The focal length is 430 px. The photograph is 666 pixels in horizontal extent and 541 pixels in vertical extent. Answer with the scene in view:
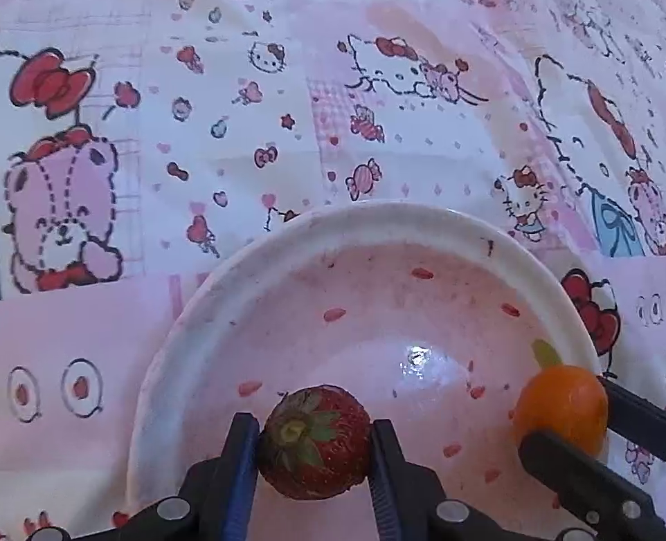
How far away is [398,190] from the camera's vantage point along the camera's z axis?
0.170 m

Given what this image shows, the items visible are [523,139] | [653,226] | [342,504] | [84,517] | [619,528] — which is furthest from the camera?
[653,226]

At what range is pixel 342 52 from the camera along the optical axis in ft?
0.628

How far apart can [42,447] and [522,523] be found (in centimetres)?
20.2

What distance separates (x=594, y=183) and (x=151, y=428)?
0.252 meters

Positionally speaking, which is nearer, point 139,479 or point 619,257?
point 139,479

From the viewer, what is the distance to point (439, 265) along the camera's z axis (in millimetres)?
170

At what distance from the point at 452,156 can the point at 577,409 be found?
12.0cm

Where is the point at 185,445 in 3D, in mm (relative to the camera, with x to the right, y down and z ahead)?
(-47, 54, 121)

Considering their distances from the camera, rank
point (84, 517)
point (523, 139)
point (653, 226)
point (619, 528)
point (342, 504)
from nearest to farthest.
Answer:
1. point (619, 528)
2. point (84, 517)
3. point (342, 504)
4. point (523, 139)
5. point (653, 226)

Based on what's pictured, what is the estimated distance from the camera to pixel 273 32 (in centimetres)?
18.3

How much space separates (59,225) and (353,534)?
15.7 cm

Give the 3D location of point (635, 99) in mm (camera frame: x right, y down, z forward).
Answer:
(247, -148, 265)

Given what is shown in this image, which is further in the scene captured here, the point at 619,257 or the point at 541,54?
the point at 541,54

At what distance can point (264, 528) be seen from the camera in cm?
13.1

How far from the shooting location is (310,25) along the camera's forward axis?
193 millimetres

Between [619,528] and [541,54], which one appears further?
[541,54]

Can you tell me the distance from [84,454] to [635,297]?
273mm

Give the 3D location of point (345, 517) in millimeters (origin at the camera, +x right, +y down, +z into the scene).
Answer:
(6, 93, 143)

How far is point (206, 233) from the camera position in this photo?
0.143 m

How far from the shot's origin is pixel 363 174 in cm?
16.8

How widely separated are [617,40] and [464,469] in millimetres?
398

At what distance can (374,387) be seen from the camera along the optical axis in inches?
6.31
